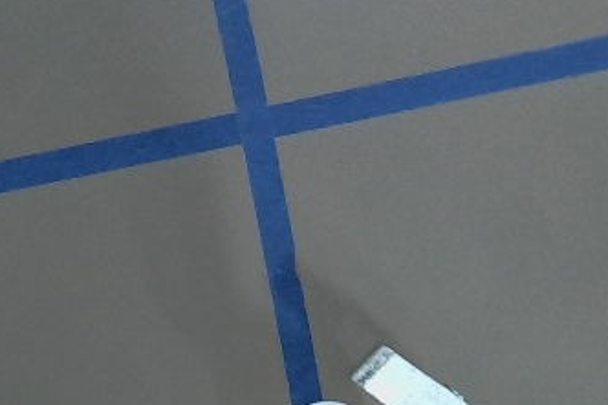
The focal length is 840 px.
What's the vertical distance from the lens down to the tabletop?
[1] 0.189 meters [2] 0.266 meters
[2] 0.266 meters
